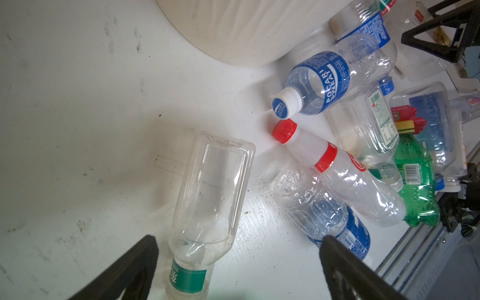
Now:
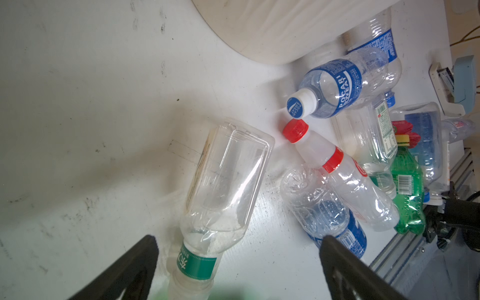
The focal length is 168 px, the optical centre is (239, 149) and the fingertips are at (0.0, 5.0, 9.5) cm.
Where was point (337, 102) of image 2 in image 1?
[324, 97]
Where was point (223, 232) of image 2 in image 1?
[211, 244]
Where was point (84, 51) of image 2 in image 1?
[64, 82]
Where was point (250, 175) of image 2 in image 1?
[233, 184]
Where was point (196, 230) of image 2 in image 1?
[188, 243]
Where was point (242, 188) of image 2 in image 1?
[232, 195]
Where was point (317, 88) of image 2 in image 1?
[304, 85]
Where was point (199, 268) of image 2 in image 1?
[190, 282]
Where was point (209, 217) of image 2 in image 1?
[201, 228]
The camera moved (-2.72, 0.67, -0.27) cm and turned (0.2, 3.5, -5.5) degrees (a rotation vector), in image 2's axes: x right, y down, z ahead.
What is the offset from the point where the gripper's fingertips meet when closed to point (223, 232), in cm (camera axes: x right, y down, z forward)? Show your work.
Same point in image 1: (211, 244)
Lens distortion: small
Corrected for the turn = (211, 244) rotated by (-0.2, -3.5, 5.5) degrees = (191, 242)
Shift in x = 191 - 223 = -32 px
Pixels from centre = 191 - 239 = -48 px
Depth = (focal length * move right - pixels from centre * move ahead) / shift = (168 * (-2.72) - (-48) * (-0.27)) / (-32) = (-456.96 - 12.96) / (-32) = -469.92 / (-32) = 14.7 cm
Right of the camera ≈ -1.4 cm
Down from the camera ≈ 6.8 cm
From the fingertips = (right, down, depth) - fingertips = (-1.4, 6.8, 14.7) - (0.0, 5.0, 9.5) = (-1.4, 1.8, 5.2) cm
If I closed now, would that point be between the fingertips? no
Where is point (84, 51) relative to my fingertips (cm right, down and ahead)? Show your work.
Same point in image 1: (64, 82)
Lens distortion: small
Corrected for the turn = (64, 82) rotated by (-0.2, -3.5, 5.5) degrees = (49, 60)
Shift in x = 49 - 84 = -35 px
Pixels from centre = 49 - 239 = -190 px
Depth = (focal length * move right - pixels from centre * move ahead) / shift = (168 * (-2.72) - (-190) * (-0.27)) / (-35) = (-456.96 - 51.3) / (-35) = -508.26 / (-35) = 14.5 cm
Right of the camera ≈ -13.5 cm
Down from the camera ≈ -7.9 cm
From the fingertips = (right, down, depth) - fingertips = (-13.5, -7.9, 14.5) - (0.0, 5.0, 9.5) = (-13.5, -12.9, 5.0) cm
If I closed now, would that point be between the fingertips? no
